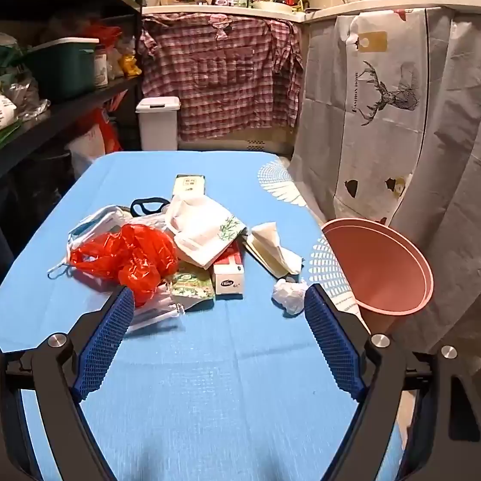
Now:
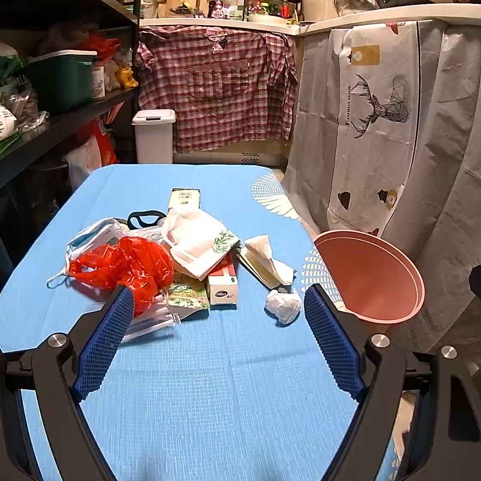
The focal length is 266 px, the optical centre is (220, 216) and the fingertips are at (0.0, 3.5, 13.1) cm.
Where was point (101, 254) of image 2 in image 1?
[102, 243]
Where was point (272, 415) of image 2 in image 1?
[279, 410]
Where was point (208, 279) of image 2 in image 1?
[214, 268]
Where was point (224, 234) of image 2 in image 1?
[230, 221]
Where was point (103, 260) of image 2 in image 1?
[104, 249]
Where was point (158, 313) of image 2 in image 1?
[161, 303]
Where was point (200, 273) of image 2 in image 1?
[205, 262]
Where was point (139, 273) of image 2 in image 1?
[142, 261]
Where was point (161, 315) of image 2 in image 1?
[165, 305]
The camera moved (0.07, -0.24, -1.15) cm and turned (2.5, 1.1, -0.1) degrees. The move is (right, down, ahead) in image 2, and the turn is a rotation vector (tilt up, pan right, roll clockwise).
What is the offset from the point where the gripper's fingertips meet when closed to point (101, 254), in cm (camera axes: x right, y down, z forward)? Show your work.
Same point in image 1: (102, 243)
Lens distortion: too large to triangulate
Estimated depth ~ 30.9 cm
Right of the camera ~ -15.0 cm
Down from the camera ~ 4.8 cm
From the fingertips = (right, down, depth) - fingertips = (-15.0, 4.8, 30.9) - (0.0, 3.5, 13.1) = (-15.0, 1.3, 17.8) cm
Between the fingers? no
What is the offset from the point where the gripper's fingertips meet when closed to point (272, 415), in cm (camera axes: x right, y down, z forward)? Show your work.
Same point in image 1: (279, 410)
Lens distortion: too large to triangulate
Estimated depth ~ 19.2 cm
Right of the camera ~ 4.9 cm
Down from the camera ~ 18.5 cm
From the fingertips = (right, down, depth) - fingertips = (4.9, 18.5, 19.2) - (0.0, 3.5, 13.1) = (4.9, 15.0, 6.1) cm
Between the fingers? no
